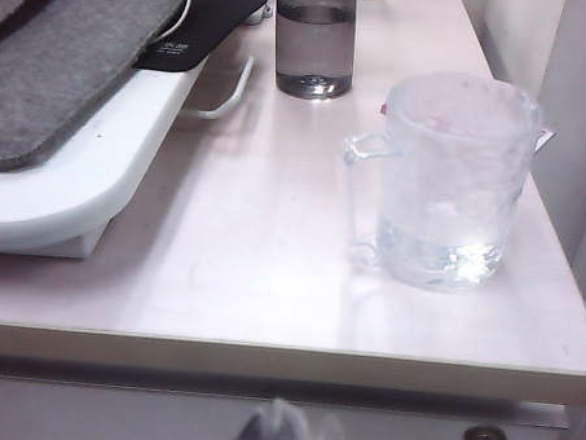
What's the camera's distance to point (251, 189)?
From the viewpoint of this photo, point (251, 189) is 40.2 cm away.
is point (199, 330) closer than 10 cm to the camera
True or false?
False.
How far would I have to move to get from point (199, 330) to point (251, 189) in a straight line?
A string stretched from point (199, 330) to point (251, 189) would measure 12.6 cm.
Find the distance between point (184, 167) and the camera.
The estimated depth of point (184, 167) from the camera is 42.2 cm.
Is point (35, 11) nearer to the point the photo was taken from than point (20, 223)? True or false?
False.
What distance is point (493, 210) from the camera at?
Point (493, 210) has a depth from the camera of 29.0 cm.
